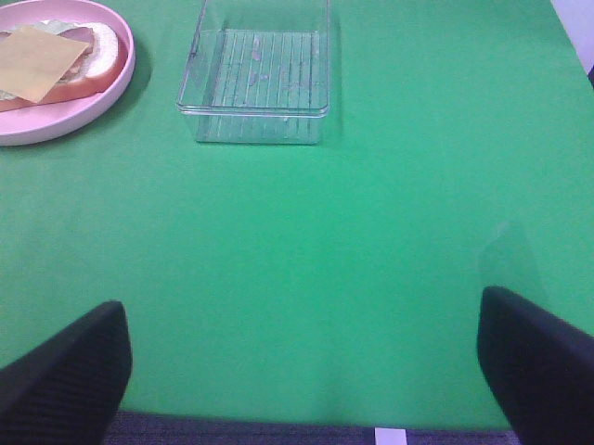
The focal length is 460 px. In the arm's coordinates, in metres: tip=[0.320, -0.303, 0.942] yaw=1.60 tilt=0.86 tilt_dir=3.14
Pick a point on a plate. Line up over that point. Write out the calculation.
Plate: pixel (56, 125)
Where the gripper would land: (276, 407)
Gap right in the picture ≈ -0.196 m
Gap up in the picture ≈ 0.231 m
Picture right, in the arm's axes = (cos(yaw), sin(yaw)) = (cos(1.60), sin(1.60)) = (-0.029, 1.000)
Picture up, in the arm's axes = (-sin(yaw), cos(yaw)) = (-1.000, -0.029)
Move = gap right × picture right + gap up × picture up = -0.196 × (-0.029, 1.000) + 0.231 × (-1.000, -0.029) = (-0.225, -0.203) m
Target = tip + move = (0.320, -0.303) + (-0.225, -0.203) = (0.095, -0.506) m
Distance to move = √((-0.225)² + (-0.203)²) = 0.303 m
Lined up already (within 0.02 m)? 0.303 ≥ 0.02, so no
